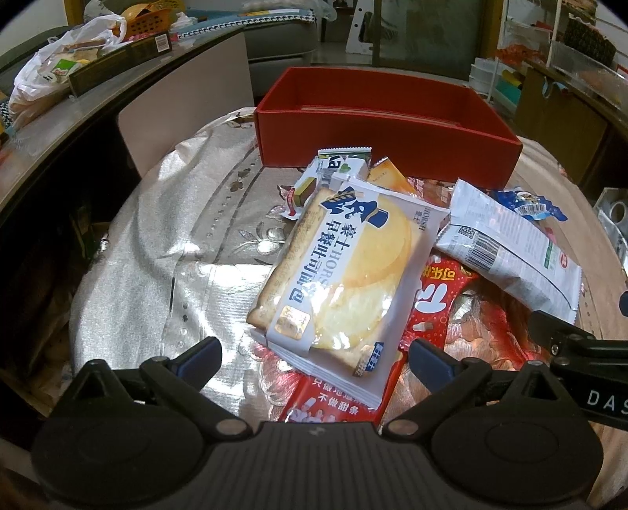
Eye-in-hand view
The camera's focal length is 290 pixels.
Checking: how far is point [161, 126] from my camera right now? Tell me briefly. Close to 32.6 cm.
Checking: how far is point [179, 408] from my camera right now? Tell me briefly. Close to 6.5 cm.
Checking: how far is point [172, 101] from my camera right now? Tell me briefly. Close to 33.7 cm.
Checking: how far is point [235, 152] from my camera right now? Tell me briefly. Close to 31.8 cm.
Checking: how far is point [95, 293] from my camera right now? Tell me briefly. Close to 20.9 cm.
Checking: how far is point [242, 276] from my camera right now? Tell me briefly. Close to 22.0 cm.
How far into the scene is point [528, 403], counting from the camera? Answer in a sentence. The camera is 5.7 cm from point [528, 403].
